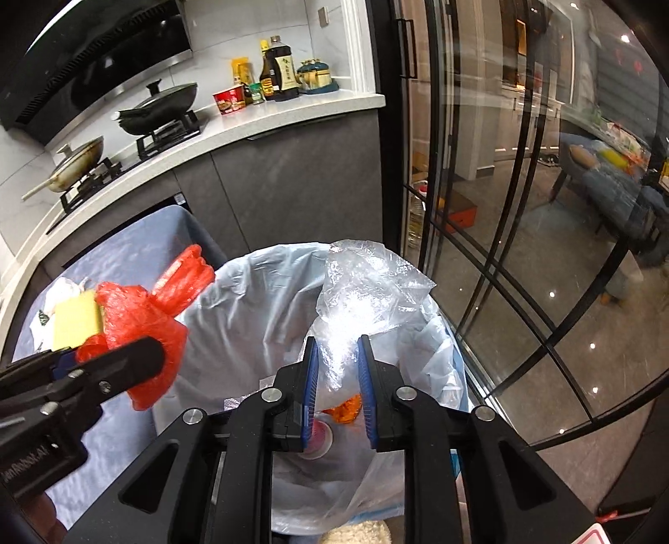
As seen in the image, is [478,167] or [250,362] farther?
[478,167]

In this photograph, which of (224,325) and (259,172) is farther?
(259,172)

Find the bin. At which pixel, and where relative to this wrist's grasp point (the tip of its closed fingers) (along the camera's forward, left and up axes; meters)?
(259, 301), offset (0.149, 0.086, 0.014)

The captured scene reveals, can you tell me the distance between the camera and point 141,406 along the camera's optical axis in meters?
0.089

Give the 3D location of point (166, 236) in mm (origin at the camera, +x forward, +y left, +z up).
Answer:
(348, 272, 71)

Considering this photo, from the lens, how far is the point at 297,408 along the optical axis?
2.94 inches

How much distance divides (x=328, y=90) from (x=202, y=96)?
23.12 inches

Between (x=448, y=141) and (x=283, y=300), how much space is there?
0.576 metres

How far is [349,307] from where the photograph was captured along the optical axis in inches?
5.15

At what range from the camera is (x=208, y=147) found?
55.6 cm

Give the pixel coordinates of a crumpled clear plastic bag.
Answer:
(367, 284)

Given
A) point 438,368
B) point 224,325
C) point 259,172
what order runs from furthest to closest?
point 259,172
point 224,325
point 438,368

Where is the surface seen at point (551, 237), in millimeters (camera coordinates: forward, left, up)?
(382, -433, 87)

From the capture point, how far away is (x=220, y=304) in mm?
249

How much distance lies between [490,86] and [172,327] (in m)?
0.635

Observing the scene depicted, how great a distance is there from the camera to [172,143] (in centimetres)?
60.3

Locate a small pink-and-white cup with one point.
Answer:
(320, 434)

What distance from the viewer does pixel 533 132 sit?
1.035ft

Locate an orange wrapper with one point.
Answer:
(346,408)

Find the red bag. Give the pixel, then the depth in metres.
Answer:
[138,309], 0.098 metres

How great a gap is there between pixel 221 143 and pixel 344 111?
0.351 metres

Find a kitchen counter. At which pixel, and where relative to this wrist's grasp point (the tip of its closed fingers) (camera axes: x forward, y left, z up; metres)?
(292,113), offset (0.450, 0.118, 0.483)

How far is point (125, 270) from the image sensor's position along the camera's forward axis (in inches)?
12.01
